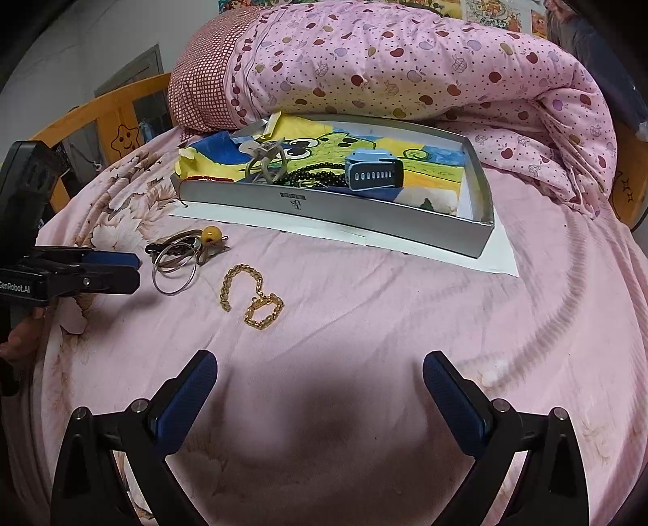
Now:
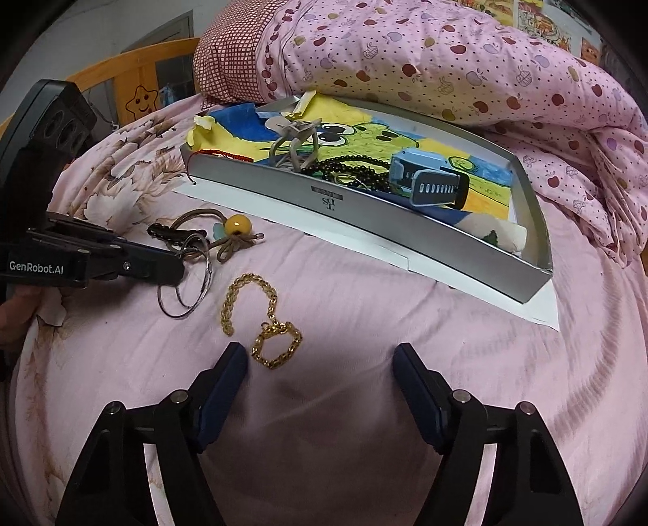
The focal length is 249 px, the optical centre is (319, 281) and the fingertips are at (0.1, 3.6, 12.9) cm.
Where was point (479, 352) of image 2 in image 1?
[433, 297]
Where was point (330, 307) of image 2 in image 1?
[303, 279]
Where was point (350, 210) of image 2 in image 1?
[313, 206]
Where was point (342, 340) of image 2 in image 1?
[314, 301]
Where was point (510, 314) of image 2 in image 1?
[464, 268]
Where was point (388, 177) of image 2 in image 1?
[344, 177]
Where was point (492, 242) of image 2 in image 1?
[428, 208]
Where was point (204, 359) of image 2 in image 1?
[208, 331]
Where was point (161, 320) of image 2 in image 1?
[171, 310]
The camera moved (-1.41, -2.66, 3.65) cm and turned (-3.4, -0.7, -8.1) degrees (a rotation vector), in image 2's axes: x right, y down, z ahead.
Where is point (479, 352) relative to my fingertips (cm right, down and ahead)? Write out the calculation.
In image 1: (433, 297)
Lens distortion: too large to triangulate
Depth by eye ≈ 11.3 cm
Right of the camera ≈ 8.8 cm
Down from the camera ≈ 3.9 cm
From the fingertips = (right, down, depth) - fingertips = (8.8, 3.9, 11.3) - (0.1, 3.6, 12.9) = (8.7, 0.3, -1.6) cm
If I closed now, would that point be between the fingertips? no
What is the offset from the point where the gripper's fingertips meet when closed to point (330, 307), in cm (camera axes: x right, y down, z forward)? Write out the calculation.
In image 1: (303, 279)
Lens distortion: small
Without the rotation = (303, 279) rotated by (3.4, 0.7, 8.1) degrees = (307, 262)
Parallax in y = 262 - 307 = -45 px
Pixels from centre = 262 - 281 = -19 px
Depth = (focal length × move down - pixels from centre × move ahead) / parallax = (249 × (-2.66) - (-19) × 3.65) / (-45) = (-662.34 - (-69.35)) / (-45) = -592.99 / (-45) = 13.2 cm
Right of the camera = (x - centre x) × depth / focal length = (330 - 319) × 13.2 / 249 = 0.6 cm
Down from the camera = (y - centre y) × depth / focal length = (307 - 281) × 13.2 / 249 = 1.4 cm
From the fingertips = (right, down, depth) - fingertips = (0.6, 1.4, 13.2) - (0.1, 3.6, 12.9) = (0.5, -2.2, 0.3) cm
If I closed now, would that point be between the fingertips? no
